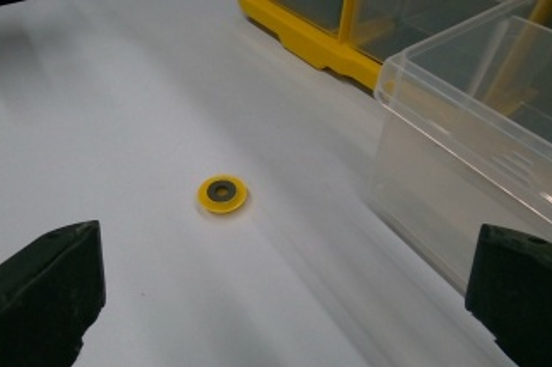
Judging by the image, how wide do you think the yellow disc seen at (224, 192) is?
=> About 0.03 m.
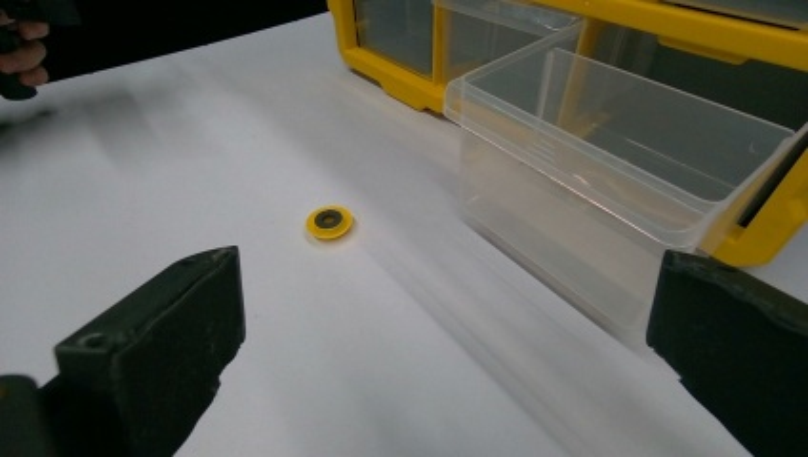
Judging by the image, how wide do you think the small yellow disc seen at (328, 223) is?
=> About 0.03 m.
